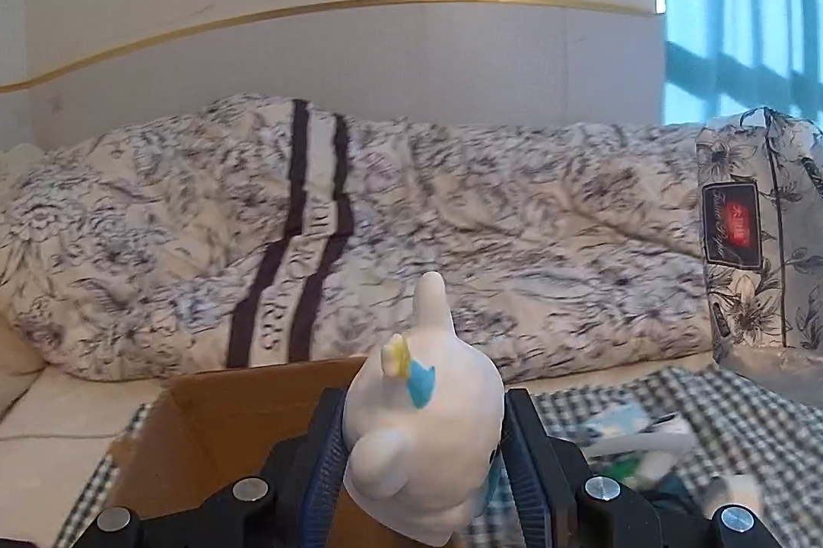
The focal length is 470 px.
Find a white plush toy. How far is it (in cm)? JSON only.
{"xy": [426, 397], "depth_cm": 9.0}
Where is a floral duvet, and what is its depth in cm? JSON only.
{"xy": [240, 232], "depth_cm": 77.4}
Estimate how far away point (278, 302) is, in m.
0.644
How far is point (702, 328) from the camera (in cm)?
57.4
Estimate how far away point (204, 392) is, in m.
0.380
